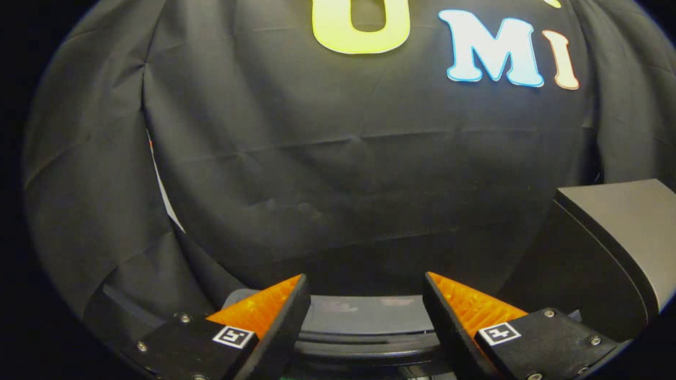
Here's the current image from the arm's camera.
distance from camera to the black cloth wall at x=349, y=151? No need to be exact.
Its depth is about 633 millimeters.
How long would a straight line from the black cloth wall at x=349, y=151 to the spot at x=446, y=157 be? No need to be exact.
Somewhere around 285 millimeters.
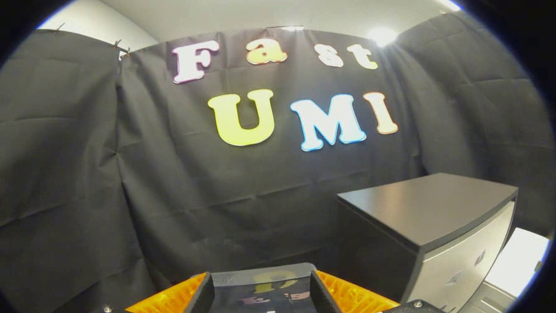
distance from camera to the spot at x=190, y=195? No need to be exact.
Its depth is about 813 millimeters.
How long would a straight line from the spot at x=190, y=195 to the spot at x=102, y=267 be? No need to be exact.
Somewhere around 522 millimeters.
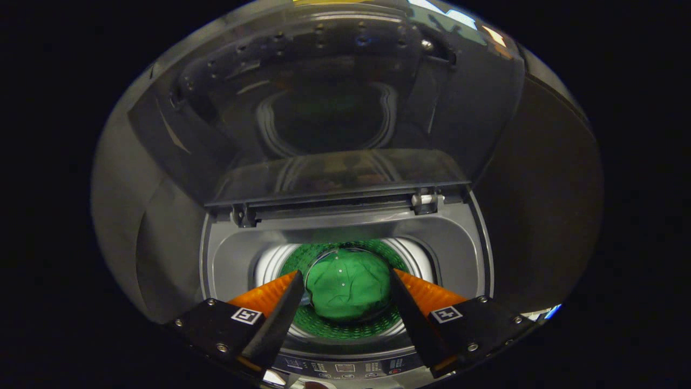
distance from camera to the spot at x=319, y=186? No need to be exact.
Its depth is about 192 millimeters.
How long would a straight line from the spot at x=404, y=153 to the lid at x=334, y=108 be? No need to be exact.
Somewhere around 83 millimeters.
